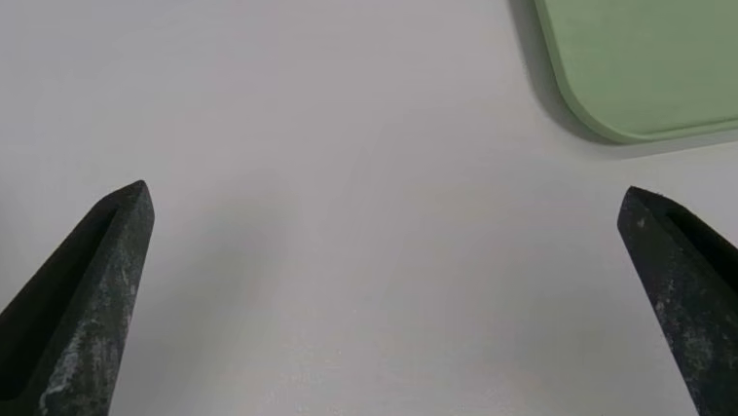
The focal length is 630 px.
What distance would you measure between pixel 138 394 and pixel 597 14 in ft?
0.82

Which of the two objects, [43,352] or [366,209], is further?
[366,209]

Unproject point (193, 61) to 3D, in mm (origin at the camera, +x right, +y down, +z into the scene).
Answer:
(-70, -58, 249)

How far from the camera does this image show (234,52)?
25.4 cm

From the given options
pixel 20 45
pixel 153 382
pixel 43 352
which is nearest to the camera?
pixel 43 352

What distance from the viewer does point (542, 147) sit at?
0.887ft

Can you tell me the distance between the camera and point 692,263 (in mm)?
103

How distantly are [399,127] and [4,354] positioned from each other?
198 millimetres

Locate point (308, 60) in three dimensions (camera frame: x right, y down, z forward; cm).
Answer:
(-2.5, -6.0, 25.9)

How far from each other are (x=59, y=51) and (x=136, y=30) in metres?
0.03

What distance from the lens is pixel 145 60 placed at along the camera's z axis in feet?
0.81

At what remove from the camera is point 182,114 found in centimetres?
24.3

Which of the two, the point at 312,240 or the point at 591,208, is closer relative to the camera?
the point at 312,240

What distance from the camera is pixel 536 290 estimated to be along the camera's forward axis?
254mm

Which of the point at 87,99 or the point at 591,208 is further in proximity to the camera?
the point at 591,208

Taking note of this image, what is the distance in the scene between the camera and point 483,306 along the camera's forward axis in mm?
248

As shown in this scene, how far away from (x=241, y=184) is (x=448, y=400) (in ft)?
0.37

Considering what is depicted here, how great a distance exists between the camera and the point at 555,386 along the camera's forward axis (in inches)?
9.69

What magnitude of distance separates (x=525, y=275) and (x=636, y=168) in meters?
0.07

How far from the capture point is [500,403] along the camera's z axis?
24.0 centimetres

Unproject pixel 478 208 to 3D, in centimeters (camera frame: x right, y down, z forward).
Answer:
(4.4, 0.0, 25.8)

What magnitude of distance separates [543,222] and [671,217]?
0.15 metres

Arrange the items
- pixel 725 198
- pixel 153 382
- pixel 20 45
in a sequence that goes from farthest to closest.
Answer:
pixel 725 198 > pixel 20 45 > pixel 153 382
